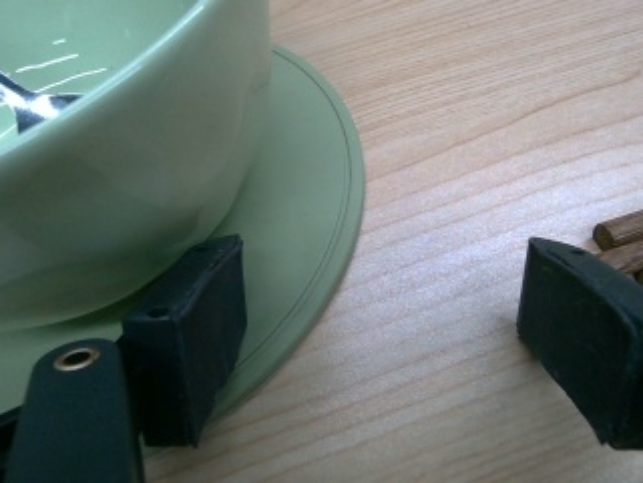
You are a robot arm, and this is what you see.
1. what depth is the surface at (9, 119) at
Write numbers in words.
One hundred thirty-five millimetres
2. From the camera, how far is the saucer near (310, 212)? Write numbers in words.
One hundred twenty-four millimetres
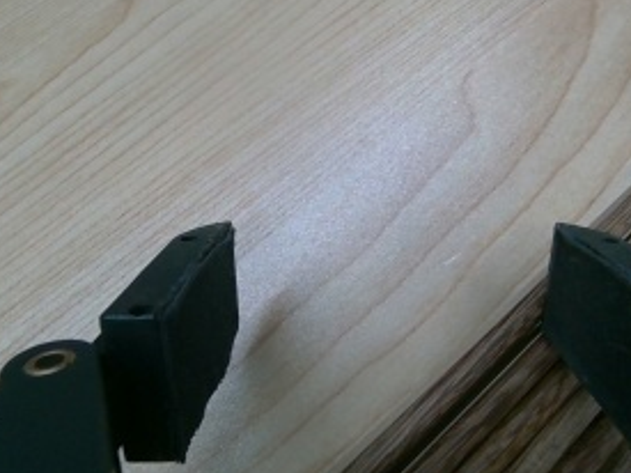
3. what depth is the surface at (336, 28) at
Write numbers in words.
One hundred forty-four millimetres
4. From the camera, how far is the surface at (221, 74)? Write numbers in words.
One hundred forty-three millimetres
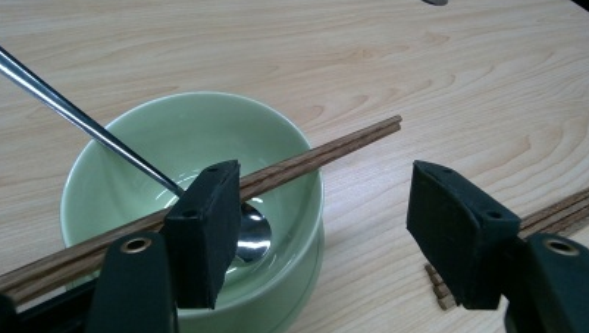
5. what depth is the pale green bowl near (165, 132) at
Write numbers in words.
One hundred eighty-nine millimetres
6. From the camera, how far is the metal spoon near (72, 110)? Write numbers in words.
One hundred fifty-one millimetres
